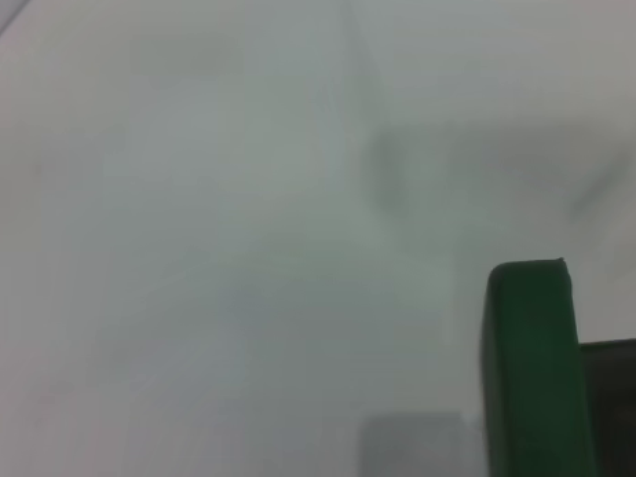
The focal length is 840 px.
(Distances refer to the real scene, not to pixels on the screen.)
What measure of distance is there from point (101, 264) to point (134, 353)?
0.04 meters

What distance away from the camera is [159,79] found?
38.4 cm

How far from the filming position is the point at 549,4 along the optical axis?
36.2cm

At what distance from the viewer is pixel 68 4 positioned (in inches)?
16.36

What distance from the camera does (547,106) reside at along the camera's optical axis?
33.8 centimetres

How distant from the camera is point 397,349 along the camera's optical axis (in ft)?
0.99

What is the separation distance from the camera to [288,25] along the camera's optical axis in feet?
1.26

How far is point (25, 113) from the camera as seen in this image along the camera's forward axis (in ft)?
1.28

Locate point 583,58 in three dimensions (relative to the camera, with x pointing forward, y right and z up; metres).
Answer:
(0.346, 0.107, 0.073)

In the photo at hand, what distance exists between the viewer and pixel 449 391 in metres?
0.29

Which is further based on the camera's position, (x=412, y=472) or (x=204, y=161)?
(x=204, y=161)

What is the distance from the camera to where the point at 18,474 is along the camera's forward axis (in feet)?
1.01

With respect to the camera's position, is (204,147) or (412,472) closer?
(412,472)

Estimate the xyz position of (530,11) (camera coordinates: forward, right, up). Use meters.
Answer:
(0.362, 0.091, 0.097)

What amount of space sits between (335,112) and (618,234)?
0.407 ft

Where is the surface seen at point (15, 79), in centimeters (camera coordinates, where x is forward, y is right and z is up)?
(40.0, -14.4, 7.6)

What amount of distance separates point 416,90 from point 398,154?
33 millimetres

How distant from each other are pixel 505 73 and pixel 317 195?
0.09 metres

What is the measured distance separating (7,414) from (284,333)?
0.11m

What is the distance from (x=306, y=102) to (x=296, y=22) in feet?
0.15
